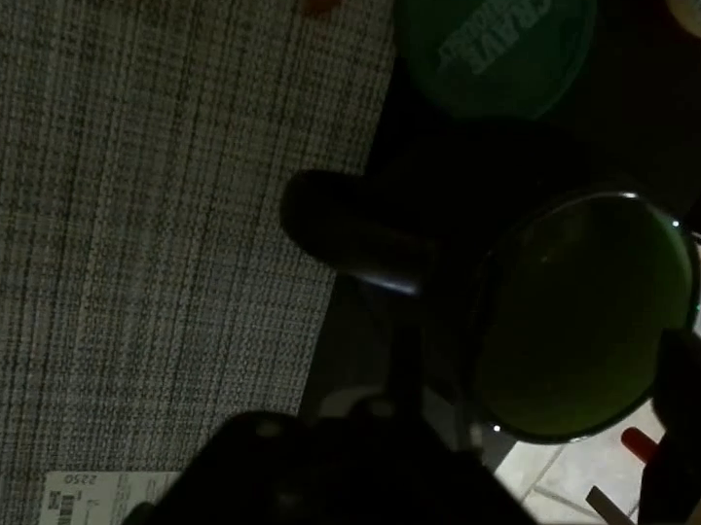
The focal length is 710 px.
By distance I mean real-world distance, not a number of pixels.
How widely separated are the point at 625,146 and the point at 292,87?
16.0 centimetres

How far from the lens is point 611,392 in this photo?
0.748ft

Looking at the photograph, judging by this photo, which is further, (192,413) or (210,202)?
(192,413)

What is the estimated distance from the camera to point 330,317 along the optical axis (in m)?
0.309

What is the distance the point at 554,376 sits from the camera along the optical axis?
0.746 feet

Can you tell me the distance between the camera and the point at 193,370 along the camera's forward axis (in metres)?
0.298

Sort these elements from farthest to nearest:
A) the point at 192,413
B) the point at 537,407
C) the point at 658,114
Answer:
the point at 658,114
the point at 192,413
the point at 537,407

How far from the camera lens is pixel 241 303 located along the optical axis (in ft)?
0.966

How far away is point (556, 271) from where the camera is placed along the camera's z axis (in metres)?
0.231

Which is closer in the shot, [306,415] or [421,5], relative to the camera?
[421,5]

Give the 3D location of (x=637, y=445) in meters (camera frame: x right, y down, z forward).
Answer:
(0.266, 0.171, 0.638)

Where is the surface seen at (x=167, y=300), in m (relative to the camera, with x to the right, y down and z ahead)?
(-0.071, 0.015, 0.285)

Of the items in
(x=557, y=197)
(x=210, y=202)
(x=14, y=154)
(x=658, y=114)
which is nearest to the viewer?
(x=557, y=197)

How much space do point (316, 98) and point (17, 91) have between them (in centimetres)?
10.0

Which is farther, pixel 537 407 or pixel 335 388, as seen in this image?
pixel 335 388

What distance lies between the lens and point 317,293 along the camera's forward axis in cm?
30.3

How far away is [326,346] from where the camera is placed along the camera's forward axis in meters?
0.313

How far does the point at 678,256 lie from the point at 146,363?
0.663ft

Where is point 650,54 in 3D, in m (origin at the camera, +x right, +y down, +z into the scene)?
(0.134, -0.093, 0.313)

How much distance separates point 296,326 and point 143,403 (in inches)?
2.70

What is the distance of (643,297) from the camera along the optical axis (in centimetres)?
22.4

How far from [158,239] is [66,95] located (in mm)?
58

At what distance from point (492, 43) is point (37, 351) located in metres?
0.210
